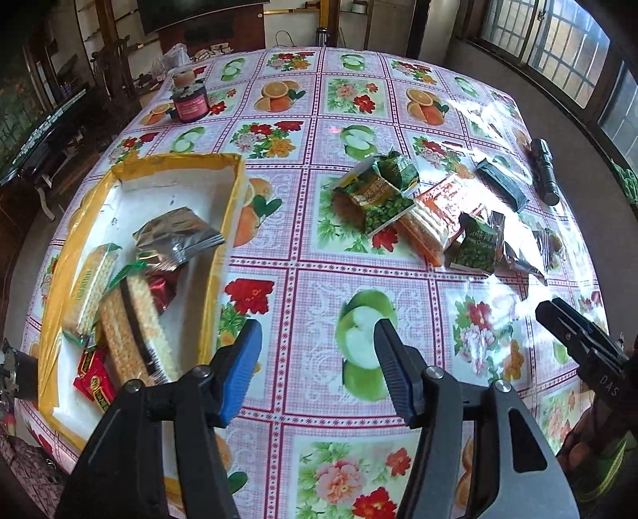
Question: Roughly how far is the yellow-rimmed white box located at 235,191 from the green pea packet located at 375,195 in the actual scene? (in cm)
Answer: 12.3 cm.

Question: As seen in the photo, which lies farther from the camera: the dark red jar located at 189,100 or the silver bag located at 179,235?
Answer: The dark red jar.

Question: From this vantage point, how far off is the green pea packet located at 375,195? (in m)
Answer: 0.212 m.

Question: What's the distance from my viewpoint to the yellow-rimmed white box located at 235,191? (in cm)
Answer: 19.3 cm.

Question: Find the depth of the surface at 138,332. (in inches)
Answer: 4.7 in.

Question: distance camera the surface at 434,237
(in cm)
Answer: 19.8 cm.

